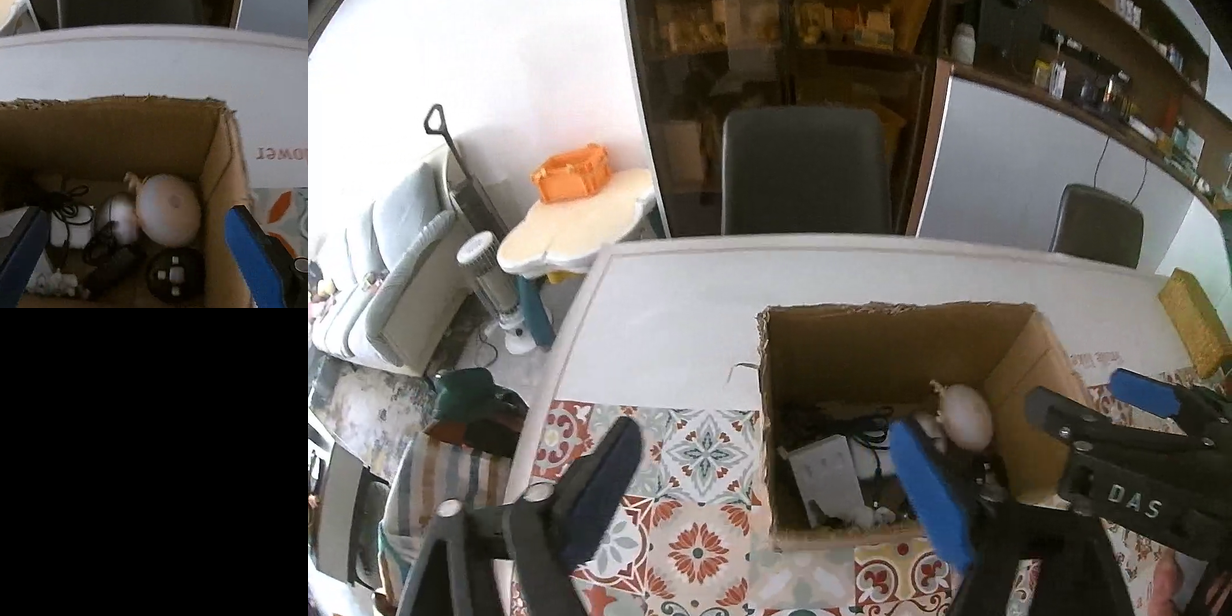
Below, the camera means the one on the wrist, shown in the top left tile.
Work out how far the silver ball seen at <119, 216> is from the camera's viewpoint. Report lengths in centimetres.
approximately 26.1 cm
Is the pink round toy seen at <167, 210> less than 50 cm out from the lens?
yep
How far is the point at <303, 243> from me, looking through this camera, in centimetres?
approximately 27.9 cm
